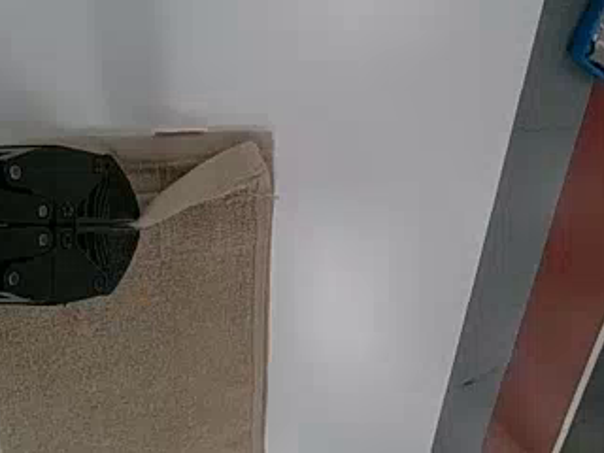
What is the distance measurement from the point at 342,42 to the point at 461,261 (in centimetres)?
22.5

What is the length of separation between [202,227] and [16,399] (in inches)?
5.94

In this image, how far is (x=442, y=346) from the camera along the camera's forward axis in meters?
0.413

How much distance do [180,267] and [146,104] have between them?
0.321 feet

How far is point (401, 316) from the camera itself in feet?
1.220

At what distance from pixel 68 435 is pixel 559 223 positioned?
7.092 feet

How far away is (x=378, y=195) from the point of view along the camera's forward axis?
313 millimetres

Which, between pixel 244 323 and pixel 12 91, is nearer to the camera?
pixel 12 91

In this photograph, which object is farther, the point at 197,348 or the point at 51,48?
the point at 197,348

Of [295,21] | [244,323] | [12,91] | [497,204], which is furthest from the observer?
[497,204]

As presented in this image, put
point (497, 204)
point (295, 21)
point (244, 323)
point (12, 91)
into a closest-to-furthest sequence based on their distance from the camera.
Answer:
point (12, 91) < point (295, 21) < point (244, 323) < point (497, 204)

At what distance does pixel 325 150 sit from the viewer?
28.0 centimetres

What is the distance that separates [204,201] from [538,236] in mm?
2008

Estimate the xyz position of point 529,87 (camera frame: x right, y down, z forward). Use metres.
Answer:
(0.820, -0.503, 1.523)

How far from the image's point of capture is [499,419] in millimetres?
2387

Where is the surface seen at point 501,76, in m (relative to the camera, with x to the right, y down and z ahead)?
(0.153, -0.116, 0.323)

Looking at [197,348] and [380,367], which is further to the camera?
[380,367]

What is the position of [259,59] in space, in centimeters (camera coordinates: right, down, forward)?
(-2.5, -9.9, 23.9)

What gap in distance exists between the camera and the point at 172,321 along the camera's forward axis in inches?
10.25

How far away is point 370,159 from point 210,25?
14.1 cm

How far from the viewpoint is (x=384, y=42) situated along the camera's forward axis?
27.1cm

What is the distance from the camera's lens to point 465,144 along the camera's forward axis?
1.091ft

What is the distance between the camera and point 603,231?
2.166 m
